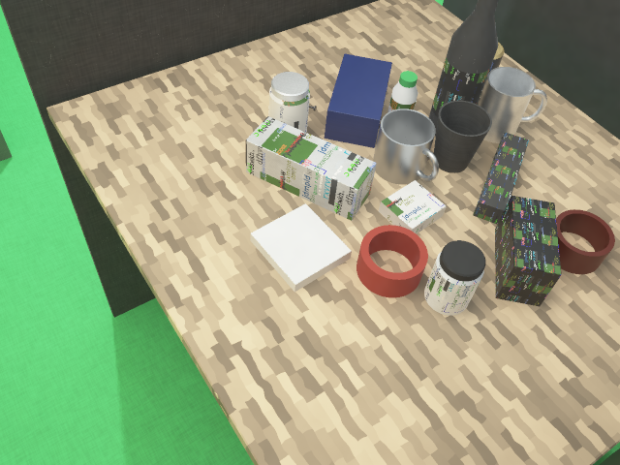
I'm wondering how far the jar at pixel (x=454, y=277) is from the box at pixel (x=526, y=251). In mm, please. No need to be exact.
~127 mm
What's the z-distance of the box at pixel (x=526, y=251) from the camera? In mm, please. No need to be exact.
Looks like 866 mm.
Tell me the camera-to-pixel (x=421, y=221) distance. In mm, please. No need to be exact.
964 mm or so.
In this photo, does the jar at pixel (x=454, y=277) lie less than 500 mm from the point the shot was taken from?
No
